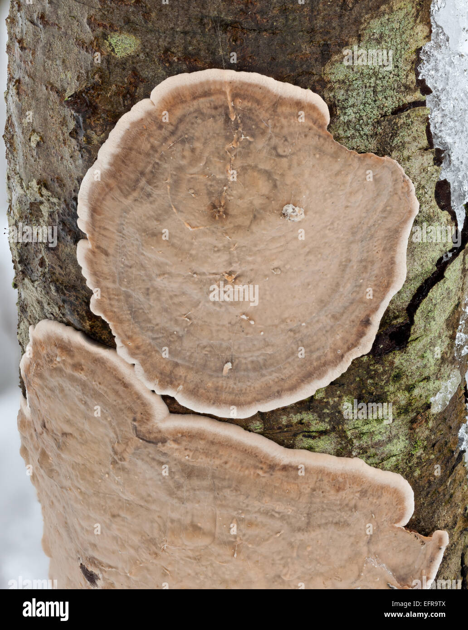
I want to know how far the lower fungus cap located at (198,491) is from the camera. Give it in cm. about 13 cm
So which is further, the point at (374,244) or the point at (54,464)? the point at (54,464)
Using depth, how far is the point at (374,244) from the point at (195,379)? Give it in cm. about 4 cm
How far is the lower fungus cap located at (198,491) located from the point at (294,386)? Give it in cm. about 3 cm
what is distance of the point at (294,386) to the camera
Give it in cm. about 12 cm
